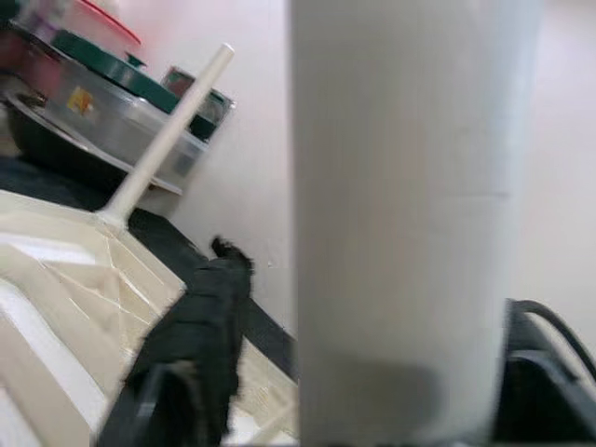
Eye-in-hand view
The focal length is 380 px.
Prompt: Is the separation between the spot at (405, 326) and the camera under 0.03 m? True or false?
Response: False.

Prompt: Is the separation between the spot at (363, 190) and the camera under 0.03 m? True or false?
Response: False.

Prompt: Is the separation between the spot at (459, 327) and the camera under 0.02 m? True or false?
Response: False.

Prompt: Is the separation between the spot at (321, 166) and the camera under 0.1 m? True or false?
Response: True.

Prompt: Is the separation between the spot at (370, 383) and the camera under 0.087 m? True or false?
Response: True.

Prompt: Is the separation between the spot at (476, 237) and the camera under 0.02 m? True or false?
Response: False.

